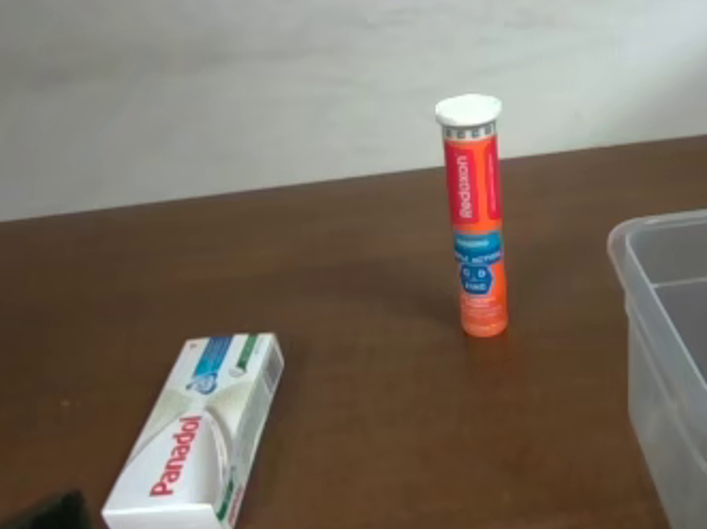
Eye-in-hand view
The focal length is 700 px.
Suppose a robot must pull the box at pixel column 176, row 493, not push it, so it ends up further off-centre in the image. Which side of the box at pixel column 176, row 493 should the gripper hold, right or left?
left

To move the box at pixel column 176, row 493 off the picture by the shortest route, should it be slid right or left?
left

